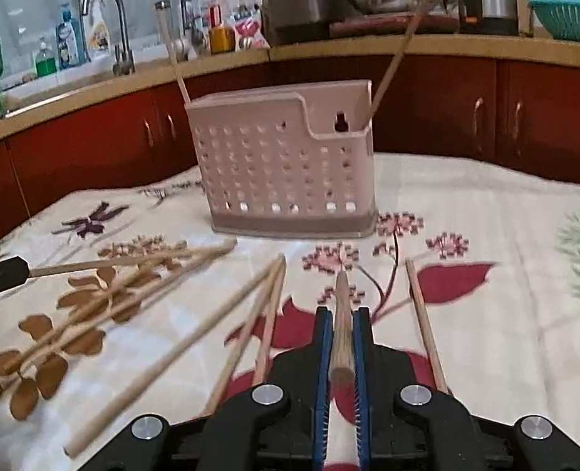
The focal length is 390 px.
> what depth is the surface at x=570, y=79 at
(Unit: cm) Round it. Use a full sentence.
The camera depth at the surface at x=570, y=79 is 47 cm.
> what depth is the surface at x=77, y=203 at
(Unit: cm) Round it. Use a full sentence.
The camera depth at the surface at x=77, y=203 is 63 cm.
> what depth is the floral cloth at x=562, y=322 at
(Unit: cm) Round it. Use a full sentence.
The camera depth at the floral cloth at x=562, y=322 is 22 cm.
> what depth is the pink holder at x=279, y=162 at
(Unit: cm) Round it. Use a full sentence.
The camera depth at the pink holder at x=279, y=162 is 36 cm.
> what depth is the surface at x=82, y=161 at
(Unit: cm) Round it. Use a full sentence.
The camera depth at the surface at x=82, y=161 is 85 cm.
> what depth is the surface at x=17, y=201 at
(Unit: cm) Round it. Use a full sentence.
The camera depth at the surface at x=17, y=201 is 78 cm.
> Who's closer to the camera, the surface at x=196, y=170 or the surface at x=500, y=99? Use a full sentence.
From the camera's viewpoint, the closer of the surface at x=196, y=170 and the surface at x=500, y=99 is the surface at x=500, y=99.
